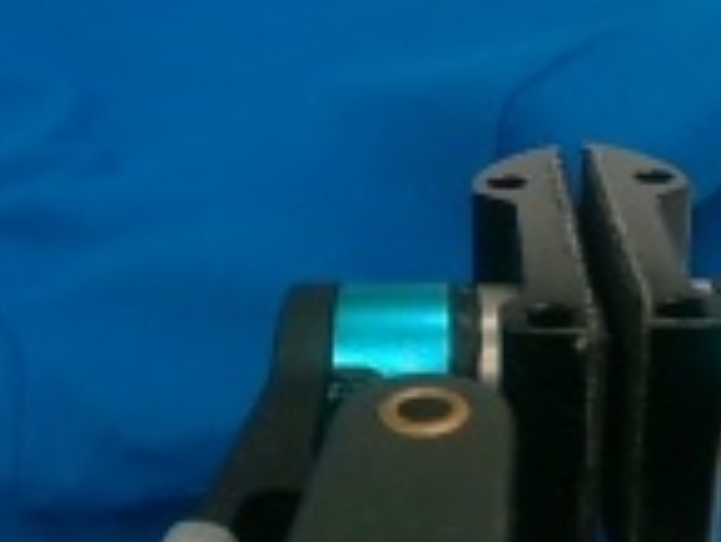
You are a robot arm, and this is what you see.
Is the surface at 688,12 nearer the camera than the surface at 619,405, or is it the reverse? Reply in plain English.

Should be the surface at 619,405.

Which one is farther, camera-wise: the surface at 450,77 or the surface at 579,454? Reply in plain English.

Probably the surface at 450,77.

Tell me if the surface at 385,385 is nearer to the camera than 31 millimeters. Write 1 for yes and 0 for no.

0

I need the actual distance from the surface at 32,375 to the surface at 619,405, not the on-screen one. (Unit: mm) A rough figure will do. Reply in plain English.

Somewhere around 117 millimeters.

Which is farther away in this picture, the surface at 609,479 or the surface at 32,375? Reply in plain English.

The surface at 32,375 is further.

